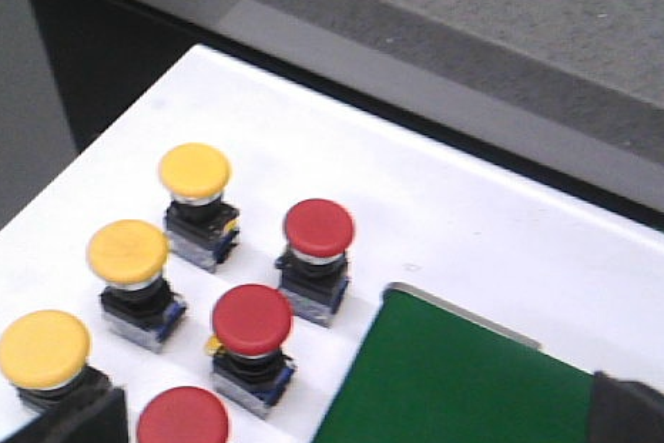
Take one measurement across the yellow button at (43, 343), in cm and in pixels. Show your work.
Physical size ≈ 3.6 cm
Opposite edges: (43, 311), (43, 388)
Size in pixels = 388 - 311 = 77 px
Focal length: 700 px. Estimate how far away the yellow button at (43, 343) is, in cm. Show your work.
Distance = focal length · physical size / size in pixels = 700 · 3.6 / 77 = 32.7 cm
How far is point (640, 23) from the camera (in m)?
0.468
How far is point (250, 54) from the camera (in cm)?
55.1
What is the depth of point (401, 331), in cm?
33.8
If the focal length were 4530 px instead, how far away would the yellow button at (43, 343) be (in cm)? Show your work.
Distance = focal length · physical size / size in pixels = 4530 · 3.6 / 77 = 211.8 cm
